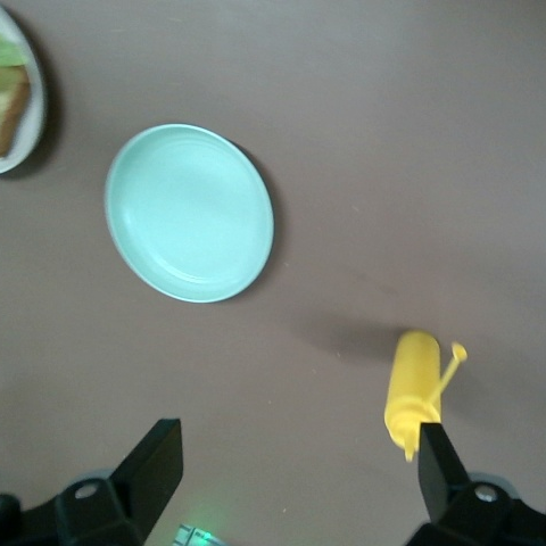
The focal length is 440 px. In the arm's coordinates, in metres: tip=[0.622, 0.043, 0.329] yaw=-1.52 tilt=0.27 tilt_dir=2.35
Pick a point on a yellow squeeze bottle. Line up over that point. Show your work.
Yellow squeeze bottle: at (416, 386)
Going straight down, the gripper lands at: (380, 242)
Offset right in the picture ~ 0.044 m
Offset up in the picture ~ -0.109 m
Picture right, in the arm's axes = (cos(yaw), sin(yaw)) = (cos(-1.52), sin(-1.52)) = (0.051, -0.999)
Picture up, in the arm's axes = (-sin(yaw), cos(yaw)) = (0.999, 0.051)
Move = offset right * picture right + offset up * picture up = 0.044 * (0.051, -0.999) + (-0.109) * (0.999, 0.051) = (-0.107, -0.050) m
Goal = tip + move = (0.622, 0.043) + (-0.107, -0.050) = (0.515, -0.007) m
Distance to move = sqrt((-0.107)**2 + (-0.050)**2) = 0.118 m
Lined up before the move (within 0.02 m)? 0.118 >= 0.02, so no
